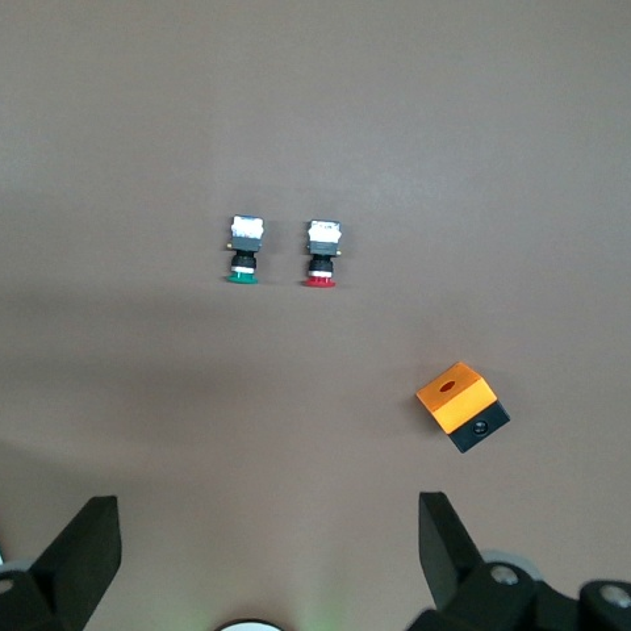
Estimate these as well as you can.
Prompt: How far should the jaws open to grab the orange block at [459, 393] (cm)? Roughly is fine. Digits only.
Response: 7

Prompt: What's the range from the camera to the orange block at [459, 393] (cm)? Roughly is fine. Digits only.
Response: 59

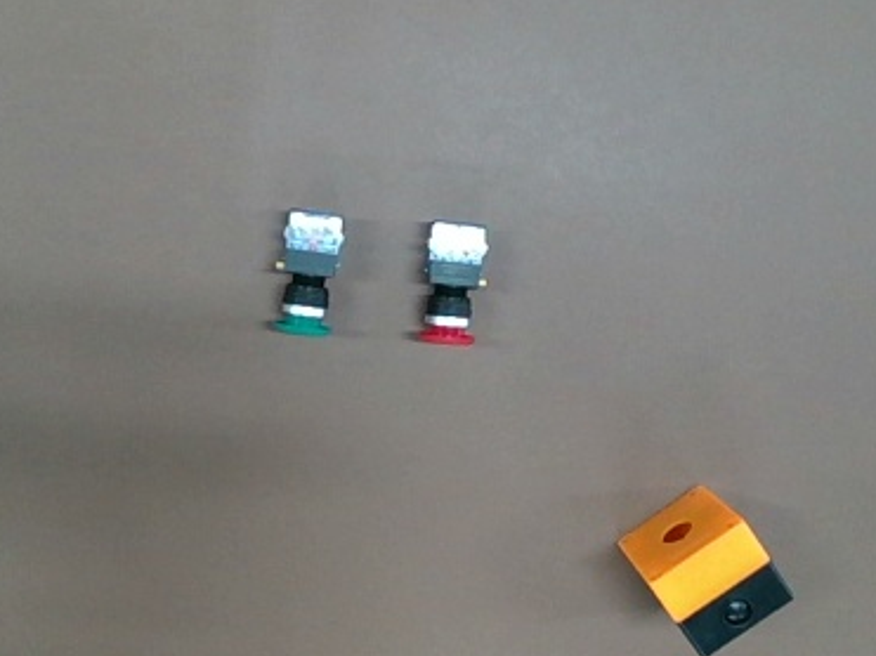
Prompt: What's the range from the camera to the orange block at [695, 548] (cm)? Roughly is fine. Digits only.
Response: 58

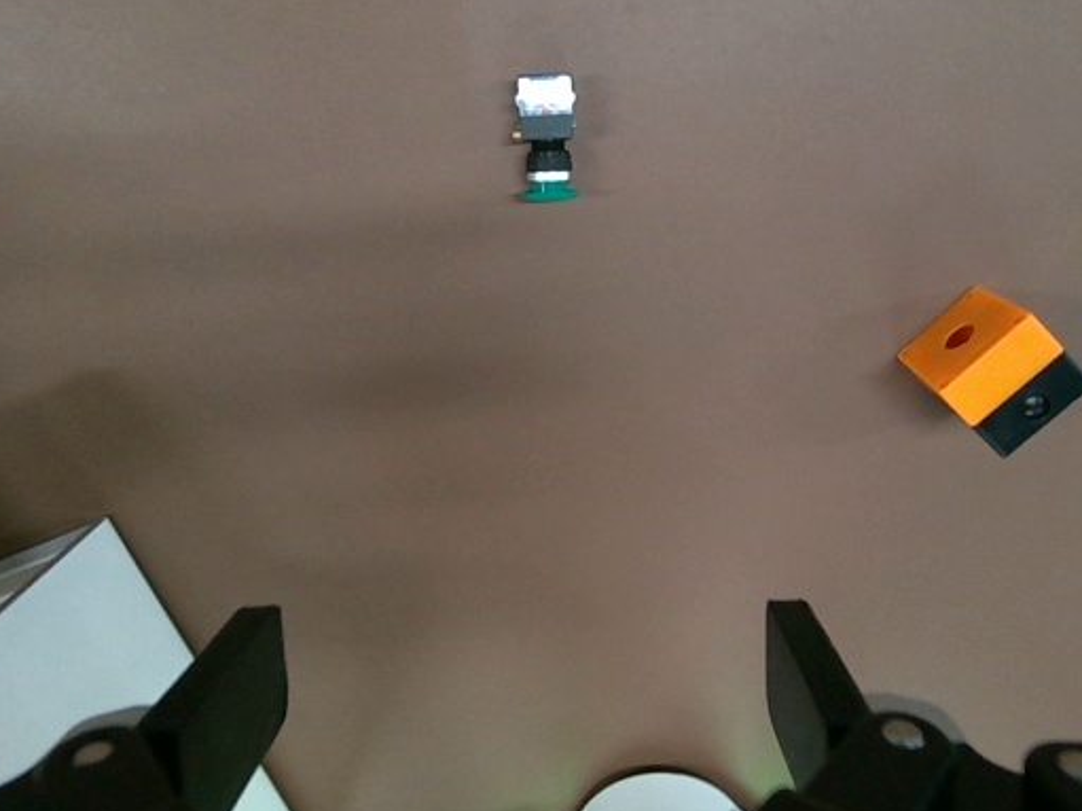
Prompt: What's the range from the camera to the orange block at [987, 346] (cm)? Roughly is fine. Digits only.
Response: 50

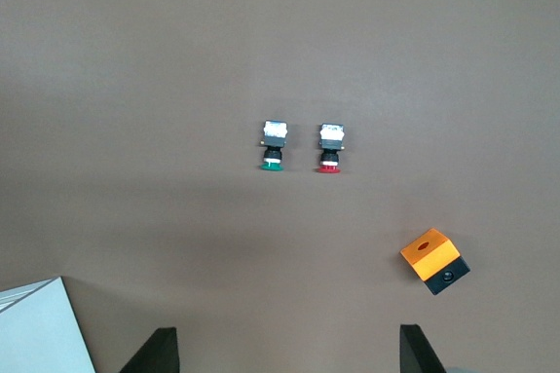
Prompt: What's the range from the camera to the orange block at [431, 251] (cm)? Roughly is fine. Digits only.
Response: 59

